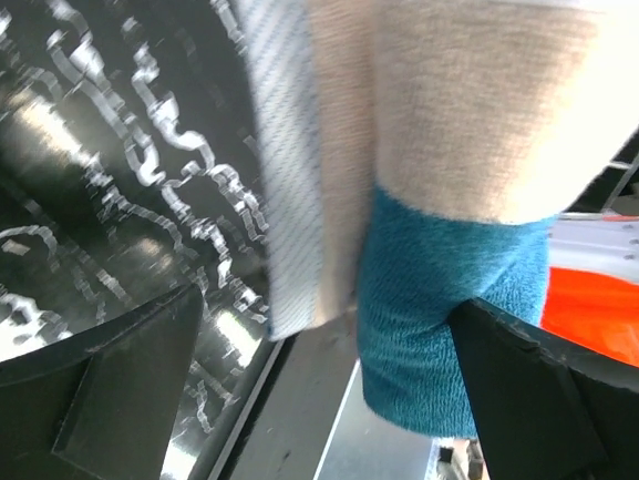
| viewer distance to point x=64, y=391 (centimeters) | 7 |
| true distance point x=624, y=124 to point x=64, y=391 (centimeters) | 12 |
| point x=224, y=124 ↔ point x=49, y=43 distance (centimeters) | 14 |
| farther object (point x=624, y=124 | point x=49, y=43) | point x=49, y=43 |
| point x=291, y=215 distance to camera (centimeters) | 13 |
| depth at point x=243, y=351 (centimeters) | 38 |
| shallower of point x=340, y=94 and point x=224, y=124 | point x=340, y=94 |
